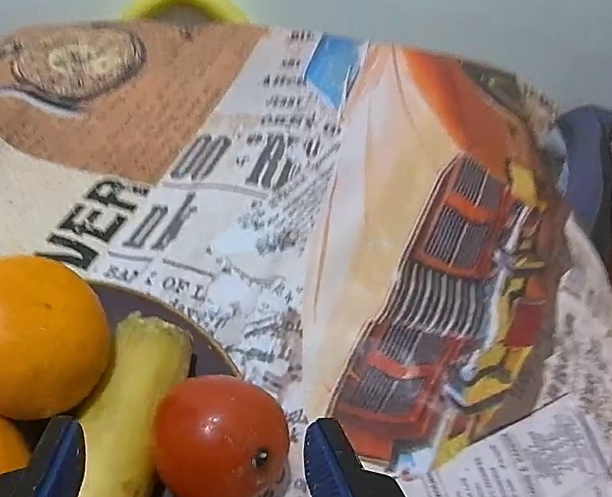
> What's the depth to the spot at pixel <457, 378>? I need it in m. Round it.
Roughly 0.24 m.
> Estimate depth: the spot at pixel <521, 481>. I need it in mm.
The depth is 198 mm.
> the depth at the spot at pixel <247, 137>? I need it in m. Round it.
Roughly 0.38 m from the viewpoint.
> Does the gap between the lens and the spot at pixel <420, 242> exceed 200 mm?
Yes
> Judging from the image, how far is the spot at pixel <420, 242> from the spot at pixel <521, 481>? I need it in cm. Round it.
approx 16 cm
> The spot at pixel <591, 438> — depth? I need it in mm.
217 mm.
